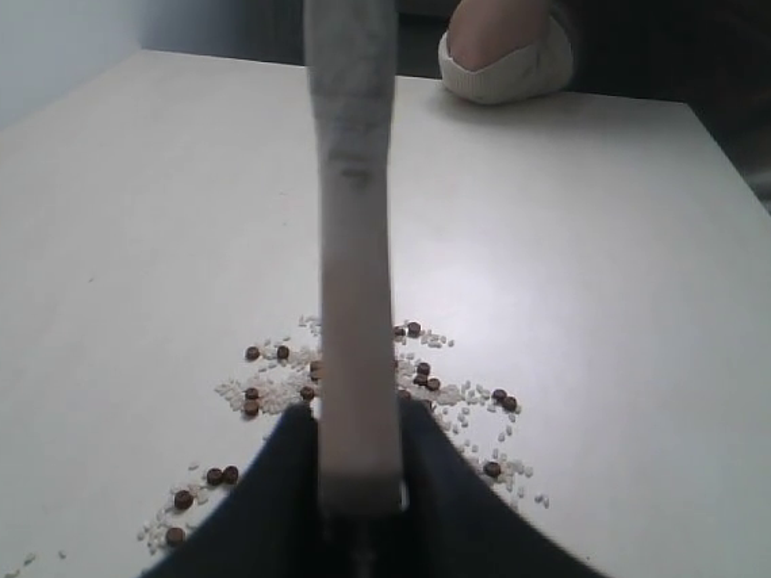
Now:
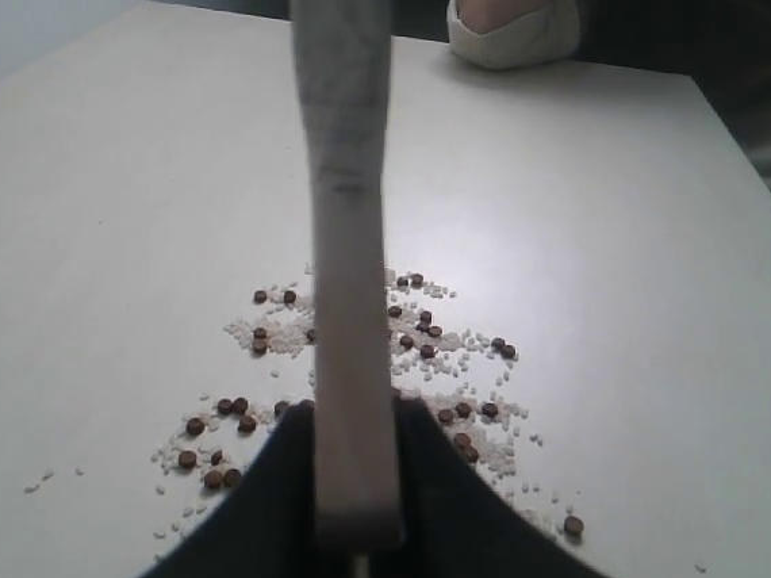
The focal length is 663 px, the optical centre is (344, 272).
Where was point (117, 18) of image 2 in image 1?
[111, 68]
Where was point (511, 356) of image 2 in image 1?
[513, 409]
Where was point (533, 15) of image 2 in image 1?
[524, 50]
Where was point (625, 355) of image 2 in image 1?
[632, 403]
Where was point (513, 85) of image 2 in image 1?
[507, 120]
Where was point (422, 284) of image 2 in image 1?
[420, 333]
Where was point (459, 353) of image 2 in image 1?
[458, 408]
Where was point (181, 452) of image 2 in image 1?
[169, 529]
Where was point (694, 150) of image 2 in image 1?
[694, 180]
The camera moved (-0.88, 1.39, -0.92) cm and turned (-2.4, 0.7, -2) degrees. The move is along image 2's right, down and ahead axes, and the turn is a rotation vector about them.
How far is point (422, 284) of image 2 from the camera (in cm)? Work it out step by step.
Same point in image 1: (420, 333)
Lens distortion: small
Without the rotation = (420, 333) rotated by (2.4, -0.7, 2) degrees = (410, 307)
Shift in y = 307 − 284 = 23 px
Pixels from centre = 307 − 272 = 35 px
Depth = (focal length × move down − pixels from centre × move ahead) / shift = (663 × 1.39 − 35 × (-0.92)) / 23 = (921.57 − (-32.2)) / 23 = 953.77 / 23 = 41.5 cm
